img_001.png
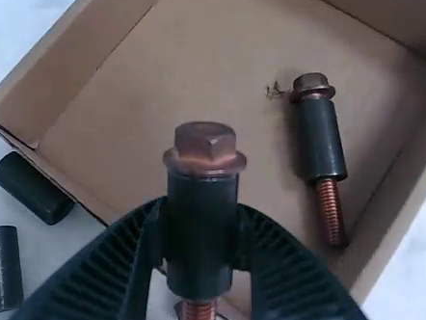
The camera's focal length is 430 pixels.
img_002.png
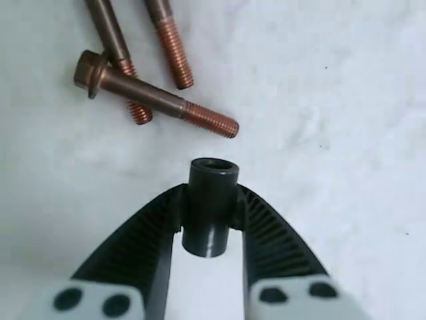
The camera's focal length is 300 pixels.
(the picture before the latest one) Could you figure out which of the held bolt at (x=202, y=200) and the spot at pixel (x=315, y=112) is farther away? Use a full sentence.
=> From the camera's viewpoint, the farther of the held bolt at (x=202, y=200) and the spot at pixel (x=315, y=112) is the spot at pixel (x=315, y=112).
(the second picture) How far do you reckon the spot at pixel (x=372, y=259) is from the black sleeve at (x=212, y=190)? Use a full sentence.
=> The black sleeve at (x=212, y=190) lies at a distance from the spot at pixel (x=372, y=259) of about 12.1 cm.
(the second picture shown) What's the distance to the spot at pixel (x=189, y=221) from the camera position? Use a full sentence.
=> The camera sees the spot at pixel (x=189, y=221) at a depth of 12.3 cm.
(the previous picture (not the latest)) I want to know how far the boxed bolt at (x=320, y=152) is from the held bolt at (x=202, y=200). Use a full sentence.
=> The distance separating the boxed bolt at (x=320, y=152) and the held bolt at (x=202, y=200) is roughly 9.6 cm.
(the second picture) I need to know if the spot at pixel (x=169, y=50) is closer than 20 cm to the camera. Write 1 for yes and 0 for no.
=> 1
